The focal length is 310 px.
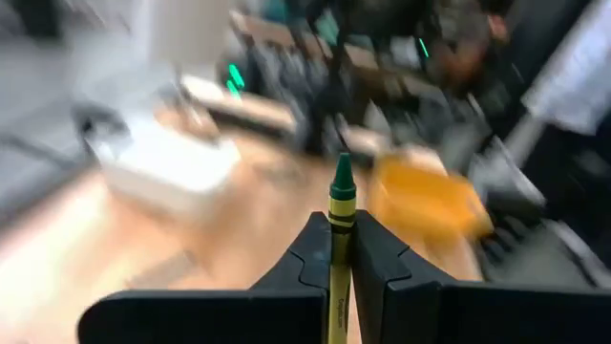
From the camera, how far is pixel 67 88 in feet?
7.665

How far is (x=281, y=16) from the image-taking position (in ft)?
5.856

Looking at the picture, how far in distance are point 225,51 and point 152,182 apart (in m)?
0.286

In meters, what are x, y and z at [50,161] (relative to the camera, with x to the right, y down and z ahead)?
(-1.431, -0.070, 1.701)

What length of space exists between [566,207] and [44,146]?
341.8 centimetres

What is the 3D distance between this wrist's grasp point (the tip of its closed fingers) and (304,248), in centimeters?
3.6

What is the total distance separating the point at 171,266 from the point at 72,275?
116 millimetres

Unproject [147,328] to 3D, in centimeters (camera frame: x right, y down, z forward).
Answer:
(-1.9, 1.8, 3.5)

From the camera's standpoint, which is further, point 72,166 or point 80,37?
point 80,37

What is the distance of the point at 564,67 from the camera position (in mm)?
2084

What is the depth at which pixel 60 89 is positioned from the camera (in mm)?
2304

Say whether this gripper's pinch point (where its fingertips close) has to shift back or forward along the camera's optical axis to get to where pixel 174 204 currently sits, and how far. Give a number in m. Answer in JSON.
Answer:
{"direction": "forward", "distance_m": 0.378}

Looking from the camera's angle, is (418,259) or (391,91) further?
(391,91)

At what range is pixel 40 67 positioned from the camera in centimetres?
248.0

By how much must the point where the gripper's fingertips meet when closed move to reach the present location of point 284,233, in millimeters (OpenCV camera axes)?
(-48, 81, 418)

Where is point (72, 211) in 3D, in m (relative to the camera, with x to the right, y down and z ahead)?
(-0.355, 0.056, 0.461)

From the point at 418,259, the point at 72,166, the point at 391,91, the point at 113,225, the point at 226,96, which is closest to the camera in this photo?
the point at 418,259

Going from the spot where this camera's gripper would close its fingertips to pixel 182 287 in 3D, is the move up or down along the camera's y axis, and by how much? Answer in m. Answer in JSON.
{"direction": "down", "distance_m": 0.132}

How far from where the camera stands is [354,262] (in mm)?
82

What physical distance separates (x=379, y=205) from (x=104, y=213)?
46.1cm

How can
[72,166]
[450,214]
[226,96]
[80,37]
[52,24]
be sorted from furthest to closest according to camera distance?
[80,37] > [52,24] > [226,96] > [450,214] > [72,166]

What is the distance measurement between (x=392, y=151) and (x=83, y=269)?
68.0 cm

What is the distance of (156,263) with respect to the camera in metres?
0.429

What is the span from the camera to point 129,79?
268.0cm

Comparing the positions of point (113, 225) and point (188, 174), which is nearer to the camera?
point (113, 225)

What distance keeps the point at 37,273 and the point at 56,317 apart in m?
0.072

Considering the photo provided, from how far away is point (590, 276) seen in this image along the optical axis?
2.054 m
